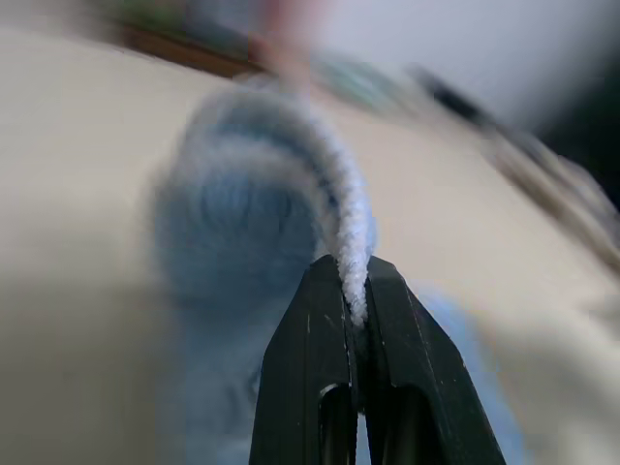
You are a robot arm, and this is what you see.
depth excess of pixel column 269, row 168 over pixel column 417, row 365 = 4 cm
measured distance pixel column 511, row 180 to pixel column 303, row 339 = 73 cm
camera range gap pixel column 449, row 115 over pixel column 303, row 339 = 73 cm
